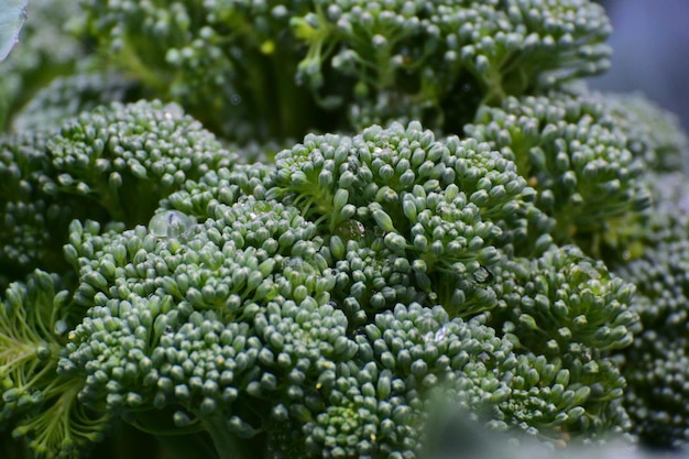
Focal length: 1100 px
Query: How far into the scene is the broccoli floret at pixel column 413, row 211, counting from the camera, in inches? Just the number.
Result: 6.3
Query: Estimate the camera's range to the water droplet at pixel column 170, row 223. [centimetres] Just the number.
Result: 16.9
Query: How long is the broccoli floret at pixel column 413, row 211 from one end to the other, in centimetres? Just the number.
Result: 4.1
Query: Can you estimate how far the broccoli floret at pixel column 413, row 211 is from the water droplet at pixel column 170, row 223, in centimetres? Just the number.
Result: 3.8
